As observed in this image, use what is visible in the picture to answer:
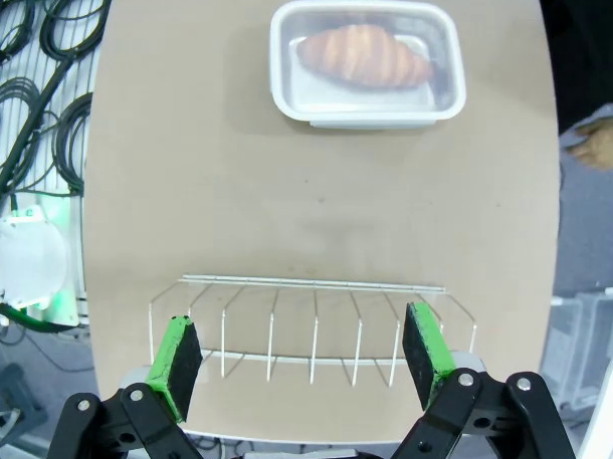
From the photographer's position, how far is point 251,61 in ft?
1.337

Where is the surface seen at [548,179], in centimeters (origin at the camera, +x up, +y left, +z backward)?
(6.5, -30.4, -38.9)

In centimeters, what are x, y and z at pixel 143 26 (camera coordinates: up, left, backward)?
(28.0, 22.5, -41.5)

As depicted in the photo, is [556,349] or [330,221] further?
[556,349]

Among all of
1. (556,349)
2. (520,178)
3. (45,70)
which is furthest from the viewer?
(556,349)

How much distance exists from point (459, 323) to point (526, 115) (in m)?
0.276

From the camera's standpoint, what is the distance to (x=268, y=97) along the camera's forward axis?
0.406 m

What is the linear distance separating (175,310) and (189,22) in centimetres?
37.1

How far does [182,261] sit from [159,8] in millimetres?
353

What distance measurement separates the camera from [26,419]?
1308 millimetres

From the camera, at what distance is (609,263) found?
1.265m

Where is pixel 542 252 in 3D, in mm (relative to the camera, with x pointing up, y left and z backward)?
(-27, -294, -390)

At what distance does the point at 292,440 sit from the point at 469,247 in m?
0.321

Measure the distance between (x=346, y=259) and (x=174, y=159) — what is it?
9.17 inches

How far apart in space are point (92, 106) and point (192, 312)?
0.303 meters

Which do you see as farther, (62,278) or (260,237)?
(62,278)

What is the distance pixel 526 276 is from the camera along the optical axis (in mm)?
391

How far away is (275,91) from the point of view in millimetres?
359

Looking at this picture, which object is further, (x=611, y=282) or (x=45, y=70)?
(x=611, y=282)

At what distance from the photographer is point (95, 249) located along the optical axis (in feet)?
1.361

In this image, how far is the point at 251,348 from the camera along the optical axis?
408 mm

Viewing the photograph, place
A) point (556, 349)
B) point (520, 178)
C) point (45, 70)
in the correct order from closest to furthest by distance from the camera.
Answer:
point (520, 178) → point (45, 70) → point (556, 349)

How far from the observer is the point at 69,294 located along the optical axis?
0.551 metres
